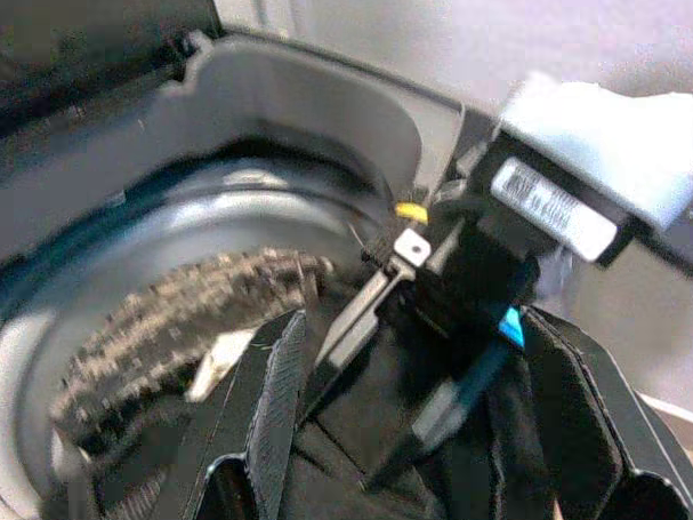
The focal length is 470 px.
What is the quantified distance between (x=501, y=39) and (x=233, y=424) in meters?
0.696

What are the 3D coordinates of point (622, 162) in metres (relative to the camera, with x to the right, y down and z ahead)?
(0.066, -0.023, 0.109)

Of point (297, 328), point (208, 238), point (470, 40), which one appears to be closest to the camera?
point (297, 328)

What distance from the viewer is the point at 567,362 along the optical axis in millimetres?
83

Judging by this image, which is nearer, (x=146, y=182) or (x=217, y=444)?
(x=217, y=444)

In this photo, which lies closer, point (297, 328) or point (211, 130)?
point (297, 328)

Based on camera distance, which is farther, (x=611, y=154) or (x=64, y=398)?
(x=64, y=398)

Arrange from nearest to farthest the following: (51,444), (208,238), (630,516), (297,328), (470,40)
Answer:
(630,516)
(297,328)
(51,444)
(208,238)
(470,40)

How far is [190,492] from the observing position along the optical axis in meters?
0.063

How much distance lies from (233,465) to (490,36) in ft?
2.313

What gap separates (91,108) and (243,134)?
0.143 metres

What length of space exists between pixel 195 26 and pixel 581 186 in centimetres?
41.8

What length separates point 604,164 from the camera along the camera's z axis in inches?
4.36

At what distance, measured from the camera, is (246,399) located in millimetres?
77

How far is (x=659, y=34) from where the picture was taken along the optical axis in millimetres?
551

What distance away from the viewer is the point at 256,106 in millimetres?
445

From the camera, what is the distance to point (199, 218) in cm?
51.2

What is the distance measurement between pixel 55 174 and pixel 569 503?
0.398m

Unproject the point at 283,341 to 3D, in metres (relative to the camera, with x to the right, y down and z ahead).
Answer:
(-0.013, 0.017, 0.094)

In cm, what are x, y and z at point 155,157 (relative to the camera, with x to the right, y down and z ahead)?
(-17.8, -9.6, 42.4)

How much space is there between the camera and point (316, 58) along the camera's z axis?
0.401 m

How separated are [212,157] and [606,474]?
0.484 meters

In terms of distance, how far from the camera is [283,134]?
0.452 meters
